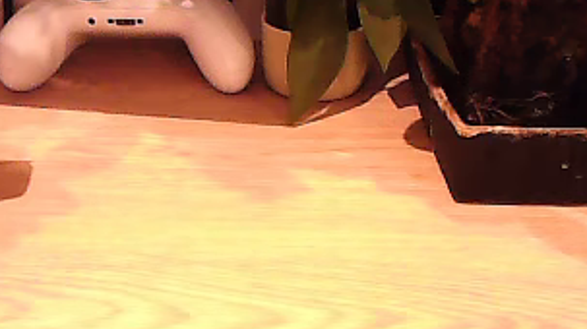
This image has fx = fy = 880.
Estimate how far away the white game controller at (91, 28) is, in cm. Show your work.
True size: about 14.7 cm
Edge pixels: (3, 28), (245, 30)
Apparent size = sqrt((245 - 3)^2 + (30 - 28)^2) = 242 px
Distance from the camera = focal length * true size / apparent size = 880 * 14.7 / 242 = 53.5 cm
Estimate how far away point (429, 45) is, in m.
0.452
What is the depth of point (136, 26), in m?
0.547
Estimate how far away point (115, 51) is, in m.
0.606
